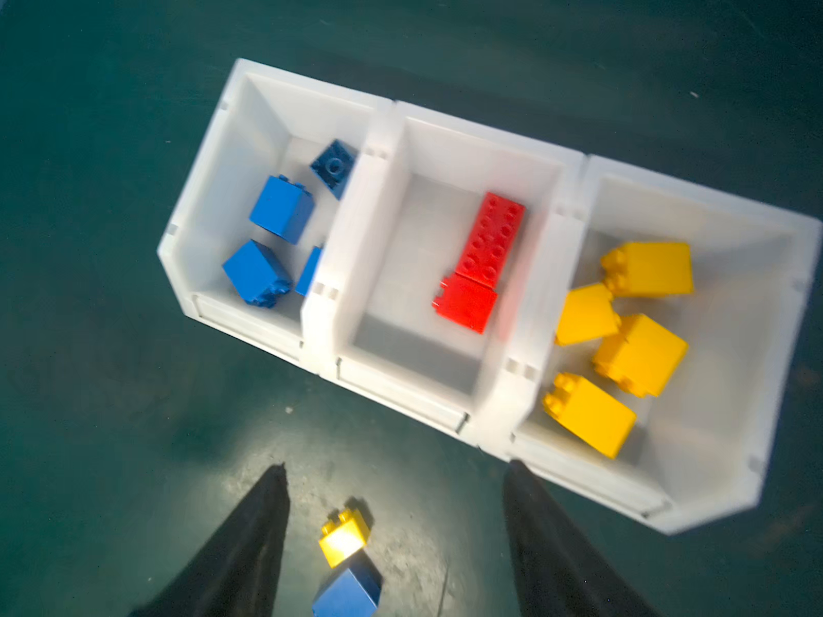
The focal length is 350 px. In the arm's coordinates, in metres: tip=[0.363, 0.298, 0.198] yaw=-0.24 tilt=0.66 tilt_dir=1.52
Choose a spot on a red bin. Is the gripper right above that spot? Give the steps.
Red bin: at (479, 134)
Going straight down, the gripper lands at: (413, 406)
Error right in the image ≈ 0.046 m
Error up in the image ≈ 0.160 m
Image right, in the arm's axes = (cos(yaw), sin(yaw)) = (cos(-0.24), sin(-0.24)) = (0.971, -0.238)
Image up, in the arm's axes = (-sin(yaw), cos(yaw)) = (0.238, 0.971)
Move = error right * image right + error up * image up = 0.046 * (0.971, -0.238) + 0.160 * (0.238, 0.971) = (0.083, 0.144) m
New position = tip + move = (0.363, 0.298) + (0.083, 0.144) = (0.446, 0.442) m
Length of the move = sqrt(0.083^2 + 0.144^2) = 0.166 m
Lined up (within 0.02 m)? 0.166 >= 0.02, so no
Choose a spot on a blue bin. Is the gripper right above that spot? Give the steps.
Blue bin: at (206, 176)
Going straight down, the gripper lands at: (413, 406)
Error right in the image ≈ -0.137 m
Error up in the image ≈ 0.147 m
Image right, in the arm's axes = (cos(yaw), sin(yaw)) = (cos(-0.24), sin(-0.24)) = (0.971, -0.238)
Image up, in the arm's axes = (-sin(yaw), cos(yaw)) = (0.238, 0.971)
Move = error right * image right + error up * image up = -0.137 * (0.971, -0.238) + 0.147 * (0.238, 0.971) = (-0.098, 0.175) m
New position = tip + move = (0.363, 0.298) + (-0.098, 0.175) = (0.265, 0.473) m
Length of the move = sqrt((-0.098)^2 + 0.175^2) = 0.201 m
Lined up (within 0.02 m)? 0.201 >= 0.02, so no
